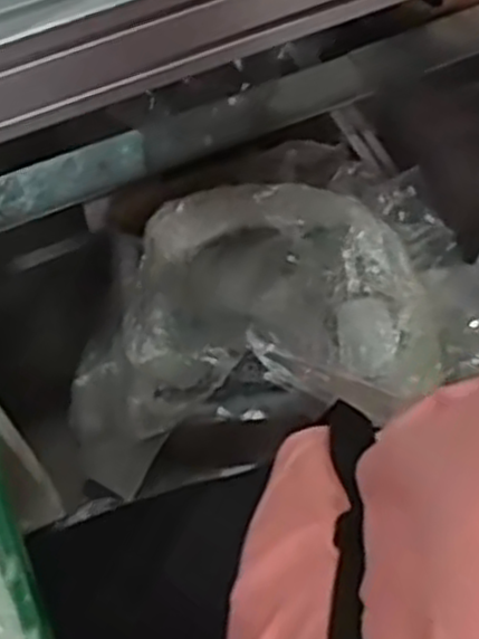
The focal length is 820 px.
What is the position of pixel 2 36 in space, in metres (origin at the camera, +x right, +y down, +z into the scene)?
(-0.132, -0.157, 0.429)

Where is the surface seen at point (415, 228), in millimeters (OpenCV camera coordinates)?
(199, -108, 958)

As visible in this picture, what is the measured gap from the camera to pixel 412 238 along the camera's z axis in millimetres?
957

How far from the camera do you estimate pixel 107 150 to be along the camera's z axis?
106.9 cm

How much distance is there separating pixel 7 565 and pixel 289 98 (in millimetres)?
937

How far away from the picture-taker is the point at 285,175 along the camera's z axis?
1.02 meters

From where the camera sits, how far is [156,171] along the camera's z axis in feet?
3.58

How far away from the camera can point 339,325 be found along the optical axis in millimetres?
922

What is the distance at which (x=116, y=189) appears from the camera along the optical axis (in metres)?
1.09

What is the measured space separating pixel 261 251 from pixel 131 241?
0.16 meters

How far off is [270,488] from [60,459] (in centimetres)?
65.9

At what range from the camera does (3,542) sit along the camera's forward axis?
0.31m

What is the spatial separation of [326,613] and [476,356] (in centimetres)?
56.0

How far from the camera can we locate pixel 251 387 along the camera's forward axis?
89.3cm

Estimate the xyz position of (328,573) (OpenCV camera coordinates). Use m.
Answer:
(0.038, 0.111, 0.401)

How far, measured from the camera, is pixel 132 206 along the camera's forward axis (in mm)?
1003

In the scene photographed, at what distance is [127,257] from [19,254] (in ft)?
0.89
